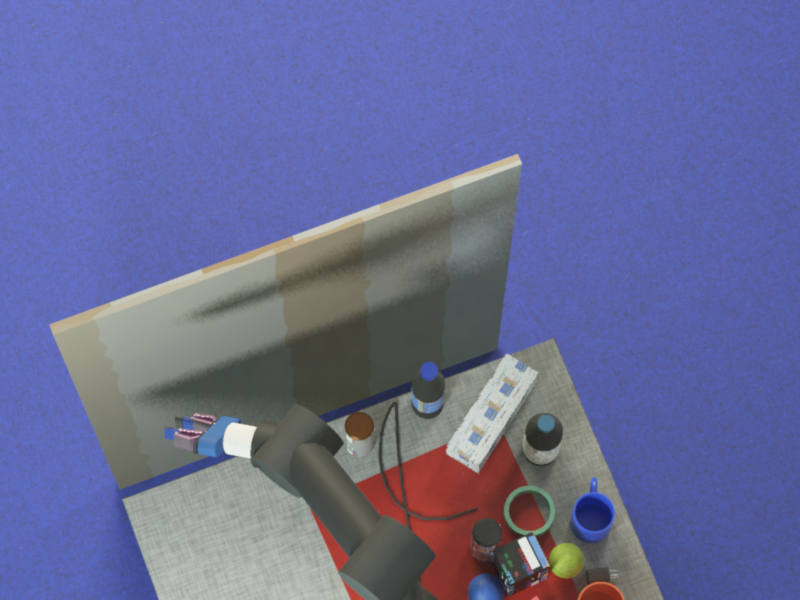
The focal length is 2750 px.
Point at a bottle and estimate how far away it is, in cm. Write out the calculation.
Pixel: (428, 391)
Endpoints: (412, 390), (444, 390)
Span in the image = 444 - 412 = 32 px
True span ≈ 5.7 cm
Distance from the camera = focal length × true span / span in the image = 2750 × 5.7 / 32 = 489.8 cm
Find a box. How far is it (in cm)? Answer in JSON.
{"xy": [520, 564], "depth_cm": 485.3}
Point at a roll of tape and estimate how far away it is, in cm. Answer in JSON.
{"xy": [536, 492], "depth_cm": 499.8}
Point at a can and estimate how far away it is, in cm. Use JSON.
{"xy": [359, 434], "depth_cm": 490.7}
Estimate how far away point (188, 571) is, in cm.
497.1
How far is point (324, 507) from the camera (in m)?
4.54
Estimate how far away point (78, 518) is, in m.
5.86
